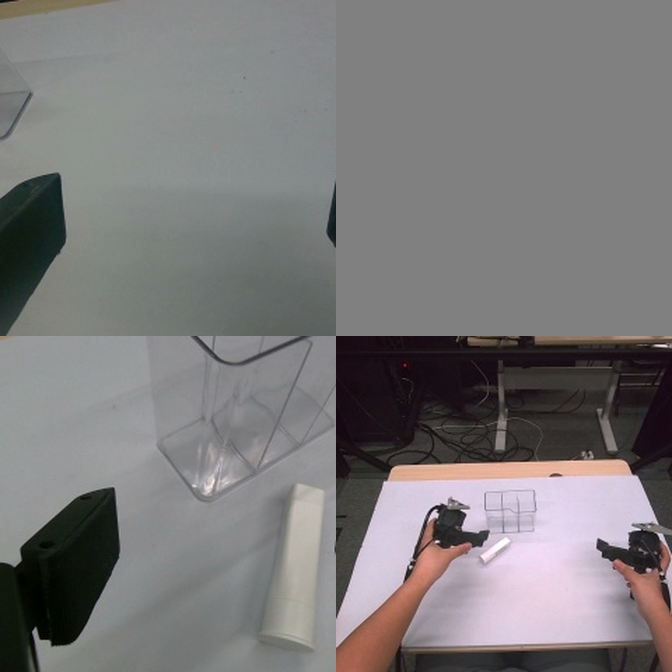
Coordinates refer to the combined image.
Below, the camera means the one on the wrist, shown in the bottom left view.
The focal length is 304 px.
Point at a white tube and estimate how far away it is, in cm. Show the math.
Location: (296, 568)
Edge pixels: (286, 647), (299, 484)
Size in the image = sqrt((299 - 286)^2 + (647 - 484)^2) = 164 px
Real size: about 8.8 cm
Depth = focal length * real size / size in the image = 304 * 8.8 / 164 = 16.3 cm
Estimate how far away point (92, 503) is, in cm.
8.9
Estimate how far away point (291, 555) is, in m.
0.159
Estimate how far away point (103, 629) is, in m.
0.153
